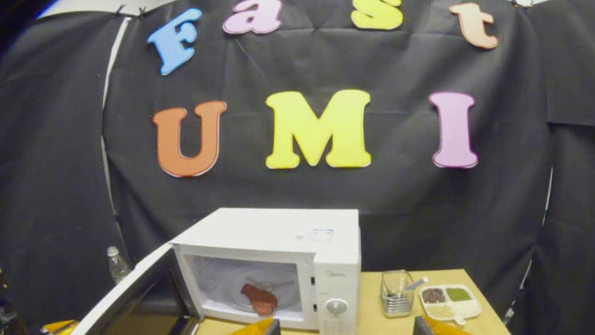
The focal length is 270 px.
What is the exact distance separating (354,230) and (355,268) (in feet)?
0.502

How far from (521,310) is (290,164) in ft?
4.228

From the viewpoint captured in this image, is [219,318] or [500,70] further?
[500,70]

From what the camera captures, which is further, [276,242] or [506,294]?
[506,294]

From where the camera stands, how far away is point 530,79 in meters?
0.678

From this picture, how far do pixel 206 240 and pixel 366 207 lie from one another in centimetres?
56.3

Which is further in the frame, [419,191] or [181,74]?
[181,74]

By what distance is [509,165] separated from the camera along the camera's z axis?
0.738 m

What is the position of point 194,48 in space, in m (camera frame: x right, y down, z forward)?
(-0.435, -0.576, 0.920)

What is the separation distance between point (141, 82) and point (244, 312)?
3.560 feet

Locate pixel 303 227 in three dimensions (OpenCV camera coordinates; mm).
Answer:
(12, 159, 610)

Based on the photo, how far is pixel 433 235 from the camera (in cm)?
83.2

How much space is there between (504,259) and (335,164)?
2.675ft

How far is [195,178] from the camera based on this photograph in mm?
978

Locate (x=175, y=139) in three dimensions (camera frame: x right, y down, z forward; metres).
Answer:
(-0.483, -0.148, 0.965)

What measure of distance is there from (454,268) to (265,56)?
1170mm

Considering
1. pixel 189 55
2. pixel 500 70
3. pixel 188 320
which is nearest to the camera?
pixel 188 320

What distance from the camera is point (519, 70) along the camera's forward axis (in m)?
0.691

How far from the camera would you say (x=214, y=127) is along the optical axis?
95.0 cm

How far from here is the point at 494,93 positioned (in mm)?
730

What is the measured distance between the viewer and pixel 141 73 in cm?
94.6

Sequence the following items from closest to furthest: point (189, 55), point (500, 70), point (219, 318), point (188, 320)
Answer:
point (188, 320)
point (219, 318)
point (500, 70)
point (189, 55)

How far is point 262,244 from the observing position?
51.3cm
